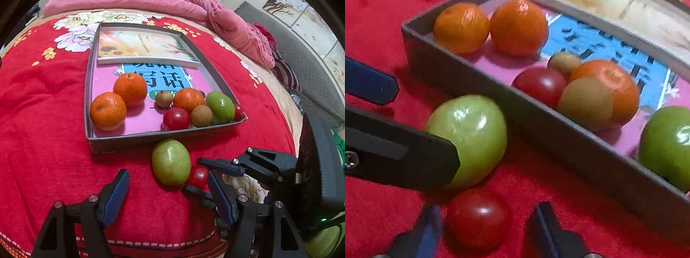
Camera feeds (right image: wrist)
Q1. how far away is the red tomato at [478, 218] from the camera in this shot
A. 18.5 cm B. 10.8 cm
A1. B

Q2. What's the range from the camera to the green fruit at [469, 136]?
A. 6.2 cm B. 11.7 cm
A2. B

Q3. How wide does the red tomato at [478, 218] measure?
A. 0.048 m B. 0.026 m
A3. B

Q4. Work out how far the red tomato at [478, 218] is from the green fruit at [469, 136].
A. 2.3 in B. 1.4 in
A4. B

